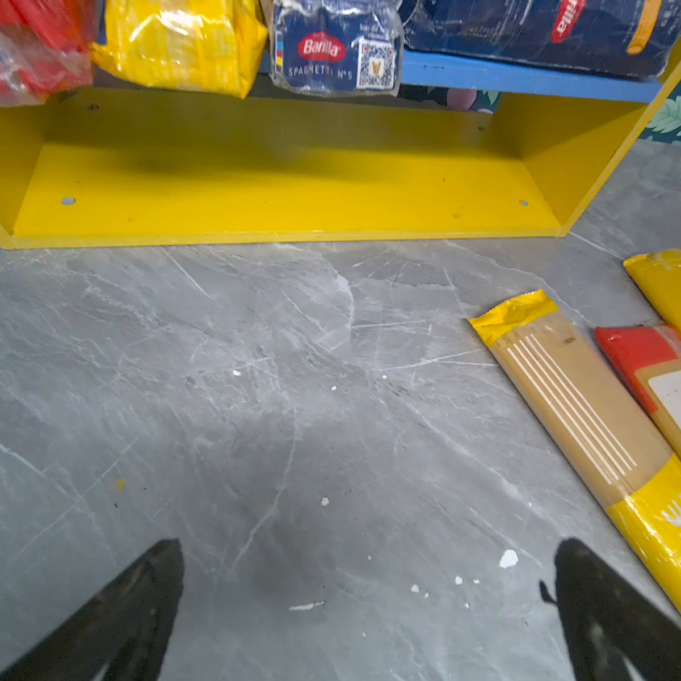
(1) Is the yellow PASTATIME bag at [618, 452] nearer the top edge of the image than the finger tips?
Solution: Yes.
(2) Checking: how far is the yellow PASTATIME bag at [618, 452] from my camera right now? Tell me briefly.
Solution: Depth: 26.0 centimeters.
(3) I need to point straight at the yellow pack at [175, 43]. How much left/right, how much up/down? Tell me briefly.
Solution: About 8.1 centimeters left and 12.3 centimeters up.
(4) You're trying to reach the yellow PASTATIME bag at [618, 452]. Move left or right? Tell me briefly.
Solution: Hmm, right.
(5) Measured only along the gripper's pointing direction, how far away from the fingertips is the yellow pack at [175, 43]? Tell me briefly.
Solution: About 14.1 centimeters, forward only.
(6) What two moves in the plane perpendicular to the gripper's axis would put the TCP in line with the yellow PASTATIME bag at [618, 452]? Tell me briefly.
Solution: Shift 17.2 centimeters right and 9.1 centimeters down.
